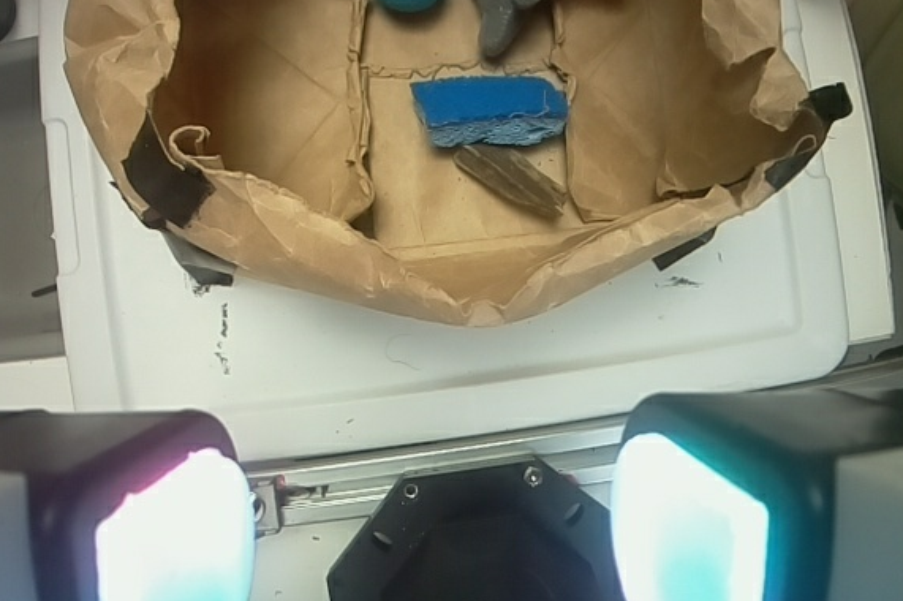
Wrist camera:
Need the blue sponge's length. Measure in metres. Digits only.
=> 0.070
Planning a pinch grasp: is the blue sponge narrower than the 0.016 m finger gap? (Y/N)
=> N
